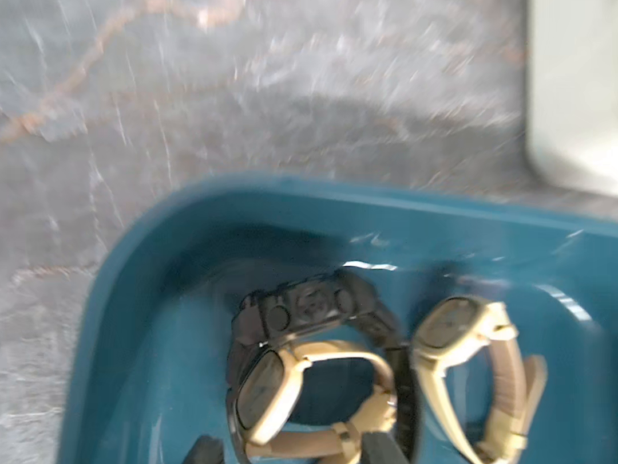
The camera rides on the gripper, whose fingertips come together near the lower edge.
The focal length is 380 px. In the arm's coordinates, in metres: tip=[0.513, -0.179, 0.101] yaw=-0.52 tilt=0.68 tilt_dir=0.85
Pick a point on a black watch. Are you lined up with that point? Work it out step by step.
Black watch: at (309, 306)
Where the gripper would land if lowered vertically: (266, 414)
Offset right in the picture ≈ 0.013 m
Offset up in the picture ≈ 0.035 m
Picture right, in the arm's axes = (cos(yaw), sin(yaw)) = (cos(-0.52), sin(-0.52)) = (0.868, -0.497)
Picture up, in the arm's axes = (-sin(yaw), cos(yaw)) = (0.497, 0.868)
Move = offset right * picture right + offset up * picture up = 0.013 * (0.868, -0.497) + 0.035 * (0.497, 0.868) = (0.029, 0.024) m
Goal = tip + move = (0.513, -0.179) + (0.029, 0.024) = (0.542, -0.155) m
Distance to move = sqrt(0.029^2 + 0.024^2) = 0.038 m
Lined up (within 0.02 m)? 0.038 >= 0.02, so no
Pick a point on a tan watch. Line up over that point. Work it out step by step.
Tan watch: at (266, 396)
Where the gripper would land if lowered vertically: (266, 414)
Offset right in the picture ≈ 0.000 m
Offset up in the picture ≈ 0.006 m
Picture right, in the arm's axes = (cos(yaw), sin(yaw)) = (cos(-0.52), sin(-0.52)) = (0.868, -0.497)
Picture up, in the arm's axes = (-sin(yaw), cos(yaw)) = (0.497, 0.868)
Move = offset right * picture right + offset up * picture up = 0.000 * (0.868, -0.497) + 0.006 * (0.497, 0.868) = (0.003, 0.005) m
Goal = tip + move = (0.513, -0.179) + (0.003, 0.005) = (0.516, -0.174) m
Distance to move = sqrt(0.003^2 + 0.005^2) = 0.006 m
Already lined up (within 0.02 m)? 0.006 < 0.02, so yes
